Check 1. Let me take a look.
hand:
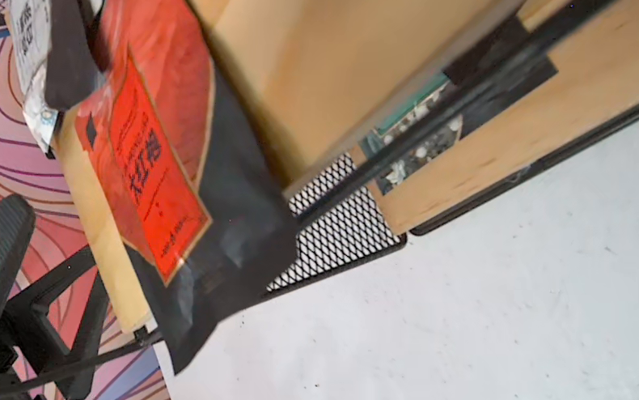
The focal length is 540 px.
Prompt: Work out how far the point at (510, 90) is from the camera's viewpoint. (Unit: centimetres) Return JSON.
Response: {"value_cm": 25.3}

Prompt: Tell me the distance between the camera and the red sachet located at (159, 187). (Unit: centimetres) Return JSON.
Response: {"value_cm": 14.5}

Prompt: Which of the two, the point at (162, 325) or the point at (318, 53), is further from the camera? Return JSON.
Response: {"value": "point at (162, 325)"}

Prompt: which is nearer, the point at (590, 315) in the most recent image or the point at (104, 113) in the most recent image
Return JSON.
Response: {"value": "point at (104, 113) in the most recent image"}

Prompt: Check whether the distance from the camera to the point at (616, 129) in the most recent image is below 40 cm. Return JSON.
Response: {"value": true}

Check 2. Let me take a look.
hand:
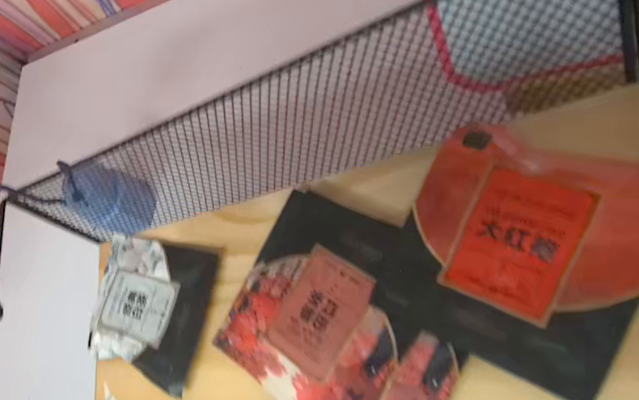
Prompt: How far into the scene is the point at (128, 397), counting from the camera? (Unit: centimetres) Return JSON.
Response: {"value_cm": 31.7}

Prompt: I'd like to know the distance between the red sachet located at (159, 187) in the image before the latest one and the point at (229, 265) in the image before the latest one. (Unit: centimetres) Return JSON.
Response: {"value_cm": 3.1}

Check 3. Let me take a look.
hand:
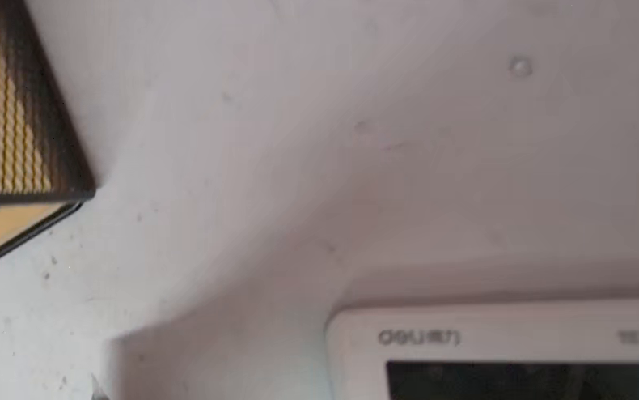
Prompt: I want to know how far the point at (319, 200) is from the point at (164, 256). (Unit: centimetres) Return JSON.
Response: {"value_cm": 5.0}

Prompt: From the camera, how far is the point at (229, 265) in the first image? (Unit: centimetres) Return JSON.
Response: {"value_cm": 13.2}

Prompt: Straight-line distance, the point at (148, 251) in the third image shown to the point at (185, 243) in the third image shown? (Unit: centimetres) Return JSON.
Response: {"value_cm": 1.4}

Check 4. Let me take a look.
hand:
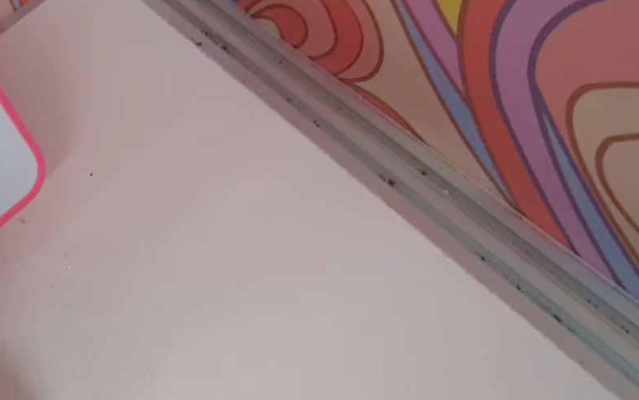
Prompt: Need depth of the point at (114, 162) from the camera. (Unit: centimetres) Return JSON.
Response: {"value_cm": 41.2}

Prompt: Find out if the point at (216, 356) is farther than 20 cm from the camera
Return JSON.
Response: {"value": true}

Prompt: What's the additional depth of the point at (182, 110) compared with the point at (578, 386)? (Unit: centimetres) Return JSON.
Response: {"value_cm": 6.6}

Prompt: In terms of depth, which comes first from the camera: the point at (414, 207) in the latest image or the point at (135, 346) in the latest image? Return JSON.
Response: {"value": "point at (135, 346) in the latest image"}

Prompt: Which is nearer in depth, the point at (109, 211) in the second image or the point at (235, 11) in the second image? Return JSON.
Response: {"value": "point at (109, 211) in the second image"}

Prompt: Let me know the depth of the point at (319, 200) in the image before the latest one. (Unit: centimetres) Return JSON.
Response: {"value_cm": 15.8}

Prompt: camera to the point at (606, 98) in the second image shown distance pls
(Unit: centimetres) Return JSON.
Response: {"value_cm": 27.2}

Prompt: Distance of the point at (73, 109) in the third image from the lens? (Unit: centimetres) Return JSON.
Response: {"value_cm": 17.0}

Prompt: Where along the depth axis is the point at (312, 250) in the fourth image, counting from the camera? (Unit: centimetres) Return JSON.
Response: {"value_cm": 39.6}

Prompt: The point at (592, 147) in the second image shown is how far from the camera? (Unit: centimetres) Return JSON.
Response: {"value_cm": 26.8}

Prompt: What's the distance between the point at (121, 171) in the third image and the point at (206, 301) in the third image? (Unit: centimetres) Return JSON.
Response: {"value_cm": 4.8}

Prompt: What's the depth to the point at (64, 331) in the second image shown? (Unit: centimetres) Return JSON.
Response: {"value_cm": 56.7}

